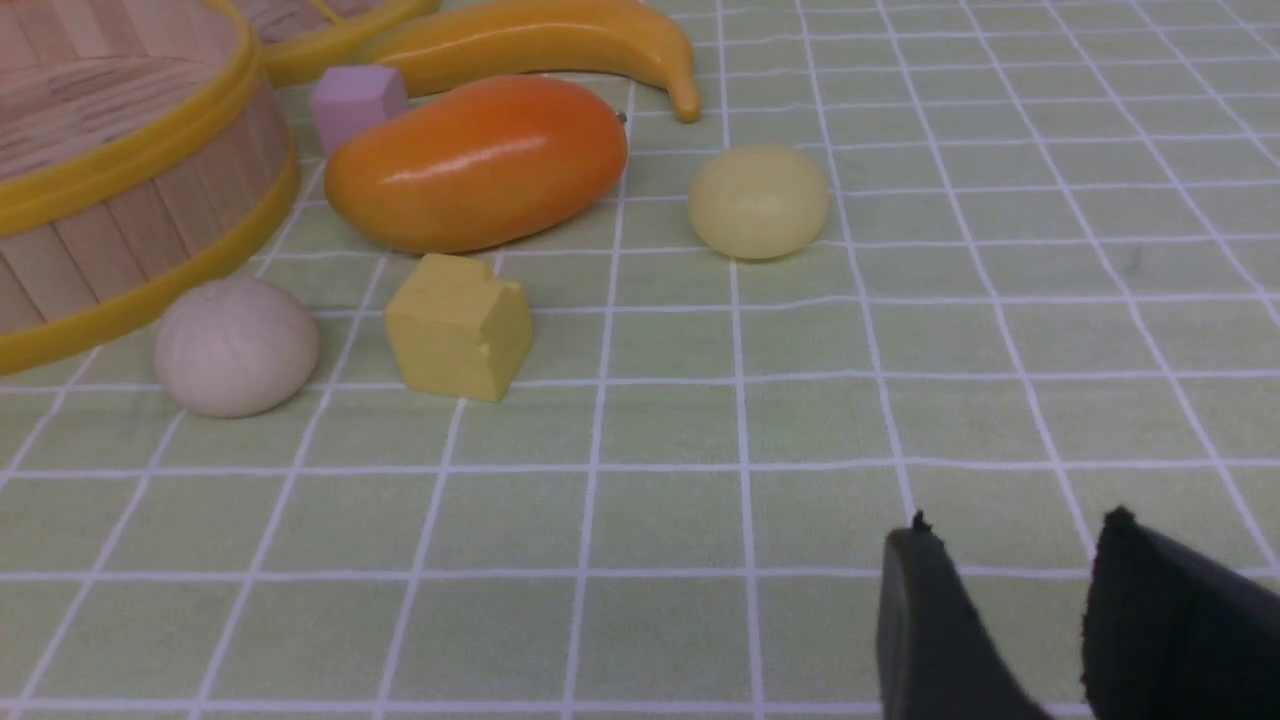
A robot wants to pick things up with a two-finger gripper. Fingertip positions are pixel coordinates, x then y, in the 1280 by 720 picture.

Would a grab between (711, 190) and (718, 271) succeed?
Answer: Yes

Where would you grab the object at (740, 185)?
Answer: [[679, 243], [837, 213]]

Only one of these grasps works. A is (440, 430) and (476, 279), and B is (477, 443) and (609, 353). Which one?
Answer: A

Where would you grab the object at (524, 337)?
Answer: [[389, 426], [530, 285]]

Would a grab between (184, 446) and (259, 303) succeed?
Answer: Yes

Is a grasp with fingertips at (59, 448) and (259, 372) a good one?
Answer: No

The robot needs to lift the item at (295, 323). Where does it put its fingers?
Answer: [[138, 413], [349, 327]]

